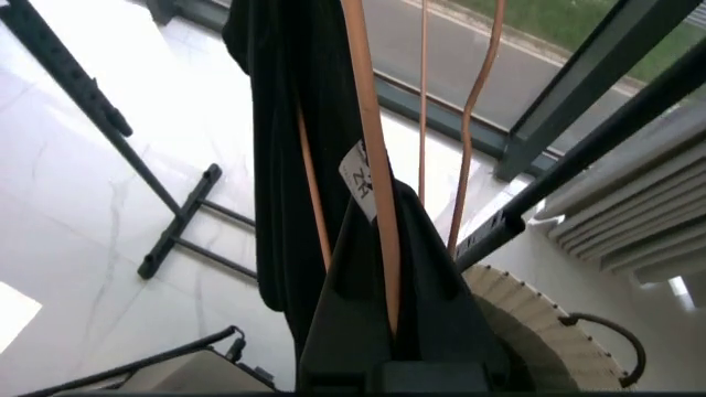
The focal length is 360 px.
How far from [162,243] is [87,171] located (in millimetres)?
335

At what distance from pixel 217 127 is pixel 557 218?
1.239 metres

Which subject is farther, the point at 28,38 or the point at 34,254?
the point at 34,254

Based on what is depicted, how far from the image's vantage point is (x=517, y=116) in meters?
1.298

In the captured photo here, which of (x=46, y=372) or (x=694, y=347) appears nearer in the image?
(x=46, y=372)

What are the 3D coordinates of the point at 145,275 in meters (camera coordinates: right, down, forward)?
(-0.553, 0.206, 0.952)

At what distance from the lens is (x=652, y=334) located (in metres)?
1.262

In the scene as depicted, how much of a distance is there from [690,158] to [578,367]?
1.842ft

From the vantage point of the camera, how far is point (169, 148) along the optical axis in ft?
3.750

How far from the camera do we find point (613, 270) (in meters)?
1.314

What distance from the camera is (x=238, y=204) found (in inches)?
44.36

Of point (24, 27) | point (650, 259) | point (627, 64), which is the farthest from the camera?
point (650, 259)

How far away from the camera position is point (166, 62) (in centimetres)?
128.4

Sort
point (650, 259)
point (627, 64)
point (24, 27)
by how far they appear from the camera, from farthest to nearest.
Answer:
point (650, 259)
point (627, 64)
point (24, 27)

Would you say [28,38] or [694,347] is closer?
[28,38]

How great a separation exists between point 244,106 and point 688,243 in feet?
4.859

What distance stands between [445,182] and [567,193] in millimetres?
394

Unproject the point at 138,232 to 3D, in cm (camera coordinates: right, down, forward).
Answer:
(-60.4, 9.5, 100.7)

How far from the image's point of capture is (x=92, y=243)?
3.196ft

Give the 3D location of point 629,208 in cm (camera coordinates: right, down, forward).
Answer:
(81.8, 3.0, 103.3)

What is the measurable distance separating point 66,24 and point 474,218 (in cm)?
165.2

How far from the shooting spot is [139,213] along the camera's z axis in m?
1.030

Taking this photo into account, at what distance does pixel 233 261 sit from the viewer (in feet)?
3.463
